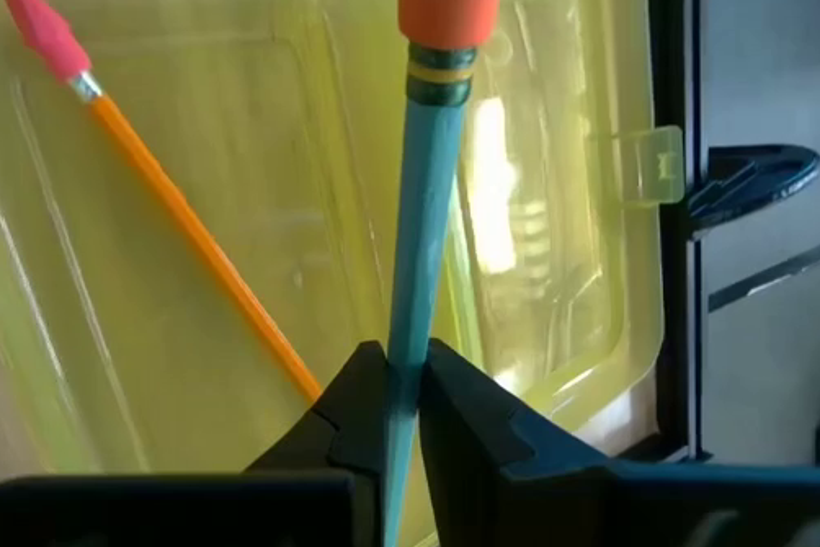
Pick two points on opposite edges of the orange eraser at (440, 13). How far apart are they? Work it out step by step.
Actual span ≈ 1.2 cm
Edge pixels: (399, 13), (495, 13)
Apparent span = 495 − 399 = 96 px
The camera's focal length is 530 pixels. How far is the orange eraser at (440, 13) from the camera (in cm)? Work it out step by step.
Distance = focal length × actual span ÷ apparent span = 530 × 1.2 ÷ 96 = 6.6 cm
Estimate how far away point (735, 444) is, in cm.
34.7
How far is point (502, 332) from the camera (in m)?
0.260
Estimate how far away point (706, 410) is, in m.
0.328
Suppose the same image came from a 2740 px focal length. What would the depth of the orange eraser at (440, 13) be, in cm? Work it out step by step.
Distance = focal length × actual span ÷ apparent span = 2740 × 1.2 ÷ 96 = 34.2 cm
